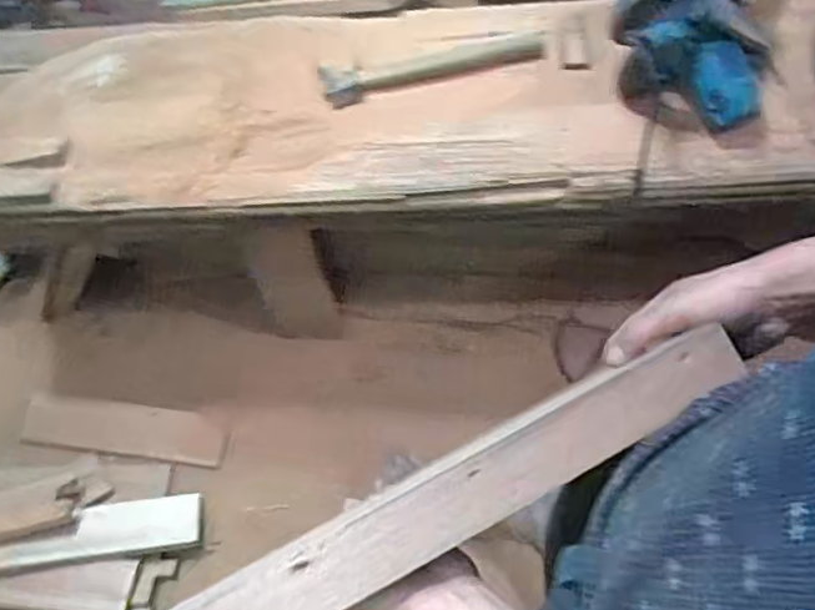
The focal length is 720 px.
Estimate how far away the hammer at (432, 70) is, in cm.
113.5
